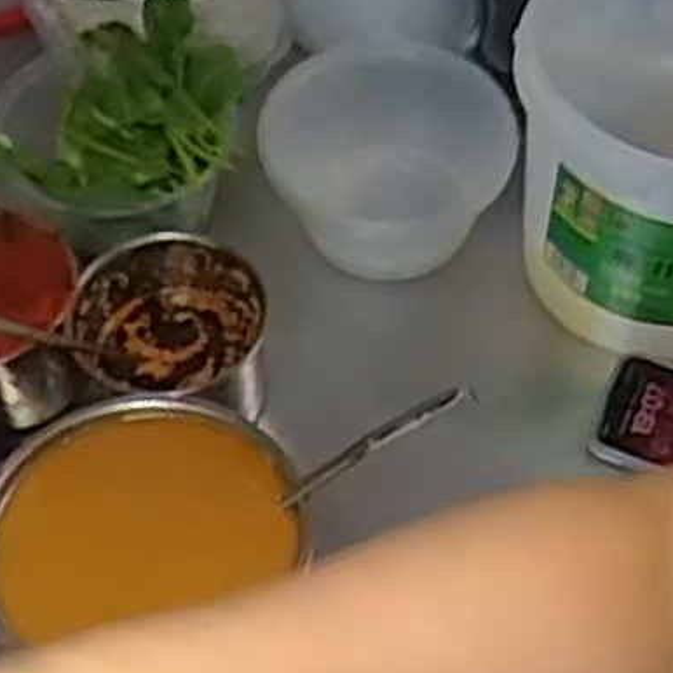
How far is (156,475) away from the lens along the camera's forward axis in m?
0.714

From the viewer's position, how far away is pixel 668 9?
84.2 centimetres

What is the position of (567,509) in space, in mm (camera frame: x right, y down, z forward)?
(75, 56, 412)

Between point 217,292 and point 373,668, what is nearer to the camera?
point 373,668

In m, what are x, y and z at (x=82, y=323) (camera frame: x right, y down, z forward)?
(-0.155, -0.007, 0.824)

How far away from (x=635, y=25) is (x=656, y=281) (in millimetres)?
171

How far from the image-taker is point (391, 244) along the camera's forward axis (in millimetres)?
886

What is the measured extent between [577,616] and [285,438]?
492 millimetres

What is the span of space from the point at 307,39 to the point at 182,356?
35.6 cm

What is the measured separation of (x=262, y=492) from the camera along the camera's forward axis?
0.717m

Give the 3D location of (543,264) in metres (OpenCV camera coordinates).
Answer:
(0.137, -0.048, 0.860)

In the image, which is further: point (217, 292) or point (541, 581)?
point (217, 292)

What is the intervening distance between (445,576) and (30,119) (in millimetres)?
671

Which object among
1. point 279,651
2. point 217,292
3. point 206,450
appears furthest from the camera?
point 217,292

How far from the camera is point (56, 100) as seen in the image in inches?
37.72

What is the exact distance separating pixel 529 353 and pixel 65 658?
0.620 metres

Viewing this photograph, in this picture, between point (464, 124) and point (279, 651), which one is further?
point (464, 124)

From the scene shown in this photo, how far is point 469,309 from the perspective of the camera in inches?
36.14

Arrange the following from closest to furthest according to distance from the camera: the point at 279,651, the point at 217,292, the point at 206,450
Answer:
1. the point at 279,651
2. the point at 206,450
3. the point at 217,292

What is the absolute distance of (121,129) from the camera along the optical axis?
0.926m

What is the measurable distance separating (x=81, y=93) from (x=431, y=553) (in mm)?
617

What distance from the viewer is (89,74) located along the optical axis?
92.9 cm

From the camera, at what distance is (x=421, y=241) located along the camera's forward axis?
0.889 meters
